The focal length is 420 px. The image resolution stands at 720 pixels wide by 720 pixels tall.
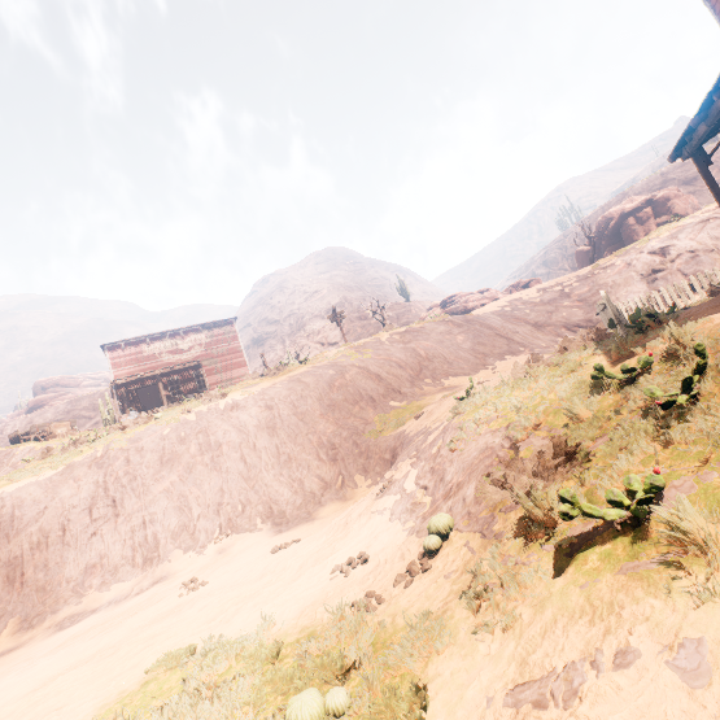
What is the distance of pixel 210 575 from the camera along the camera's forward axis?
10766 millimetres

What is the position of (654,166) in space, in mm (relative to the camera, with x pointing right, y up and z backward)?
(51126, 33746, -70995)

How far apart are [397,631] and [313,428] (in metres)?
13.0

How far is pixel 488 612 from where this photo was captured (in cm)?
381

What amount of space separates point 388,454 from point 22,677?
33.4 ft

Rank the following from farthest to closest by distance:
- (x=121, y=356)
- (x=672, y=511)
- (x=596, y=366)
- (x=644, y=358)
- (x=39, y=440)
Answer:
(x=121, y=356)
(x=39, y=440)
(x=596, y=366)
(x=644, y=358)
(x=672, y=511)

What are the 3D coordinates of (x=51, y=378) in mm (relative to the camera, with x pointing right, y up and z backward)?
(-50661, -2804, -67734)

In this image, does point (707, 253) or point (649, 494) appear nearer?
point (649, 494)

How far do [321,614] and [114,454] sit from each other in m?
14.0

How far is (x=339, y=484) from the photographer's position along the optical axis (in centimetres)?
1495

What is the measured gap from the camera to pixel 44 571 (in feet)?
44.6

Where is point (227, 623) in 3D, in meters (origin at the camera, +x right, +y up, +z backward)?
(-2.14, -4.22, -6.91)

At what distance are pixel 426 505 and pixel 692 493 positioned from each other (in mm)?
4802

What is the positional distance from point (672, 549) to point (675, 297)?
14.2m

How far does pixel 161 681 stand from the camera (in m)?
5.64

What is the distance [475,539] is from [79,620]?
11.6 metres

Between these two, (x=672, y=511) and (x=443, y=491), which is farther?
(x=443, y=491)

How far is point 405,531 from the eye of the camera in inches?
288

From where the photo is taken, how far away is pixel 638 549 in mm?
3003

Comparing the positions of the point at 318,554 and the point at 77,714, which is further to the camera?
the point at 318,554

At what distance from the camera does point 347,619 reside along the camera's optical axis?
17.0 ft

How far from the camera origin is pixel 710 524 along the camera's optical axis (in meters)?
2.62

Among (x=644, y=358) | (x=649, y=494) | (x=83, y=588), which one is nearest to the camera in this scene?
(x=649, y=494)
